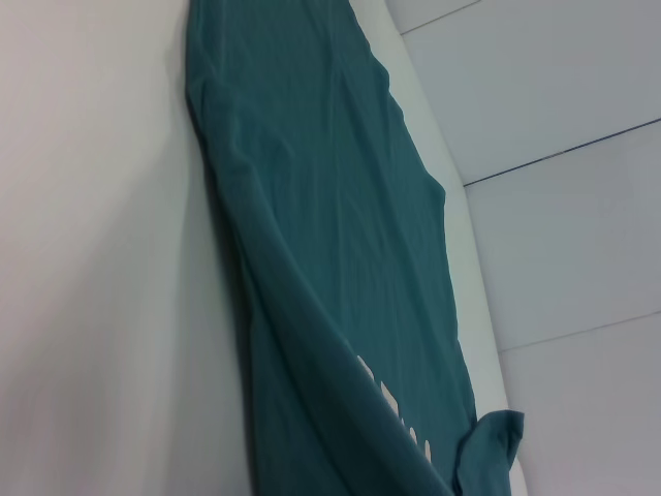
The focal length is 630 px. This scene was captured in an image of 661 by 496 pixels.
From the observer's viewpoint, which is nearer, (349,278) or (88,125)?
(88,125)

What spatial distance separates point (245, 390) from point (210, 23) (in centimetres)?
18.9

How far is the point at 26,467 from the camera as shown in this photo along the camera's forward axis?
0.154 metres

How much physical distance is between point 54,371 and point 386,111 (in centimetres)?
56.9

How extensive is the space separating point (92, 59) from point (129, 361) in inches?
4.25

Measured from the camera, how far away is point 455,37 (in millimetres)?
1013

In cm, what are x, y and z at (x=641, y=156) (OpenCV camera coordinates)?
(55.6, -16.9, 111.3)

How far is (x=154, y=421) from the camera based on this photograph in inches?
7.88

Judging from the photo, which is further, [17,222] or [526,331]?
[526,331]

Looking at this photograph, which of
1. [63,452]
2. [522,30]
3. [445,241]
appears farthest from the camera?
[522,30]

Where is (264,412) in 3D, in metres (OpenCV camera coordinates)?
(-0.024, 0.065, 0.256)

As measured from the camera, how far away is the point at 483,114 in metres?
1.129

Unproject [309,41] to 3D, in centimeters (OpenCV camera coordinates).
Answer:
(-1.2, -16.6, 49.7)

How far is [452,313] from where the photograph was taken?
720 mm

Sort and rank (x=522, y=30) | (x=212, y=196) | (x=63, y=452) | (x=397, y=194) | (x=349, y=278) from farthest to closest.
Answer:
(x=522, y=30) → (x=397, y=194) → (x=349, y=278) → (x=212, y=196) → (x=63, y=452)

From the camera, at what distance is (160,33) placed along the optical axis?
27.6 cm

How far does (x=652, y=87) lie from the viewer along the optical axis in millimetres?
1080

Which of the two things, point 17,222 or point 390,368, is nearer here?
point 17,222

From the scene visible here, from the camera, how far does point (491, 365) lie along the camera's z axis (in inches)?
36.88

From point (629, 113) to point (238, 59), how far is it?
3.218 ft

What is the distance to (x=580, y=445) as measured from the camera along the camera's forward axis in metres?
0.923

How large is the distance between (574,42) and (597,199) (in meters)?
0.273

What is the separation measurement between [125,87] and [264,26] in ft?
0.627
